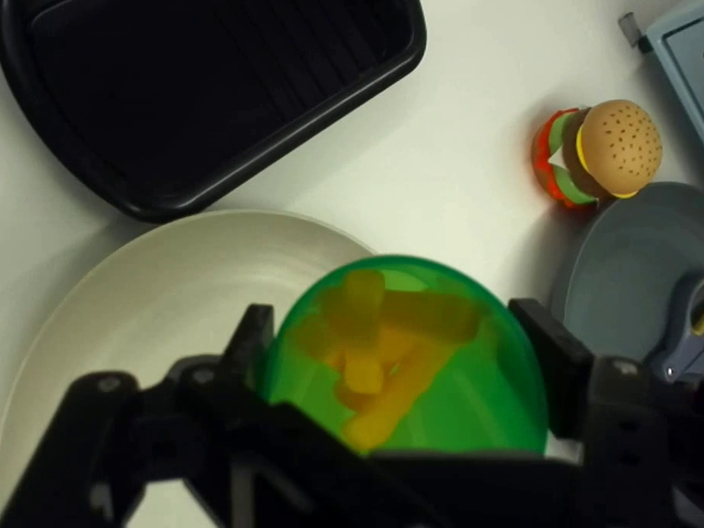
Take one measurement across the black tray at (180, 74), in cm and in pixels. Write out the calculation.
Real size ≈ 18.9 cm
Opposite edges: (16, 98), (369, 98)
Size in pixels = 369 − 16 = 353 px
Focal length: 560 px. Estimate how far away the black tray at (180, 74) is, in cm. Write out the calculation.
Depth = focal length × real size / size in pixels = 560 × 18.9 / 353 = 30.0 cm
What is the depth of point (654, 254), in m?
0.44
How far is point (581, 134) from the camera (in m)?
0.37
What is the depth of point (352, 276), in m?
0.15
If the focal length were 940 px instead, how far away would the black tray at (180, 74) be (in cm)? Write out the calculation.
Depth = focal length × real size / size in pixels = 940 × 18.9 / 353 = 50.3 cm
